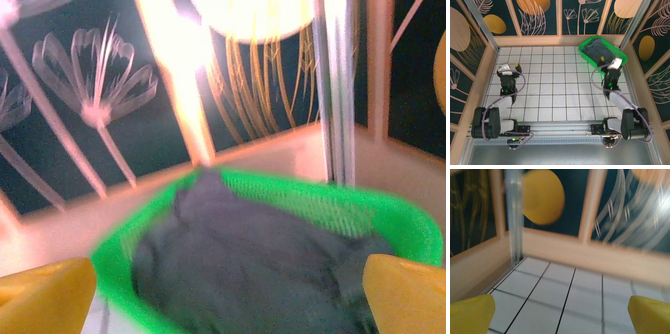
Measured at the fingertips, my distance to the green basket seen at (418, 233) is 278 millimetres.
